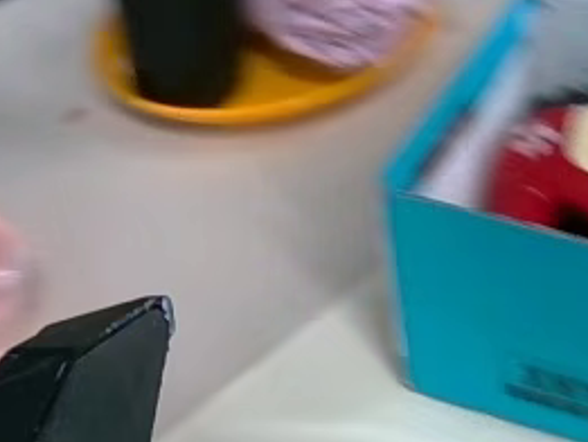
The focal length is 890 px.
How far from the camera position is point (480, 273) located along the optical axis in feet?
0.811

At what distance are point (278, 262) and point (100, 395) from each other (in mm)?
287

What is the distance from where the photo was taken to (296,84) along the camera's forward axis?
454 millimetres

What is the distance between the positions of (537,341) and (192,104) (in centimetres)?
24.2

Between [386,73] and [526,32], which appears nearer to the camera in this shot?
[526,32]

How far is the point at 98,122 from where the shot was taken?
1.536 feet

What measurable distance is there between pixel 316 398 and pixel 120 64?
23.4 cm

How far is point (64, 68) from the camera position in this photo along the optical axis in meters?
0.514

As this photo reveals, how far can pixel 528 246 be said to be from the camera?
23.1 cm

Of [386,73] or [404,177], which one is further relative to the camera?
[386,73]

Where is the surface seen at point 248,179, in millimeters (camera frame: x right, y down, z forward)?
(-20, -19, 414)

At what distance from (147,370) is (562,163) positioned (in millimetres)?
212

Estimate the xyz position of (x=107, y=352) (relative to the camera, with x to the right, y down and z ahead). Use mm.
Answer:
(-17, 12, 84)

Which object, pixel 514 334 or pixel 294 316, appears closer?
pixel 514 334

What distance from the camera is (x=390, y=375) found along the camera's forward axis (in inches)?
12.37

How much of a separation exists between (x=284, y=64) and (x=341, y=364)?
0.639 ft

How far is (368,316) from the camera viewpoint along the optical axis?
0.336 metres

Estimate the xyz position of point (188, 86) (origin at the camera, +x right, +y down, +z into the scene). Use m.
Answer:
(-0.049, -0.063, 0.435)

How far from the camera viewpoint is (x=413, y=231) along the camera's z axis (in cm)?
25.0

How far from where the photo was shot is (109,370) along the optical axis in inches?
3.33
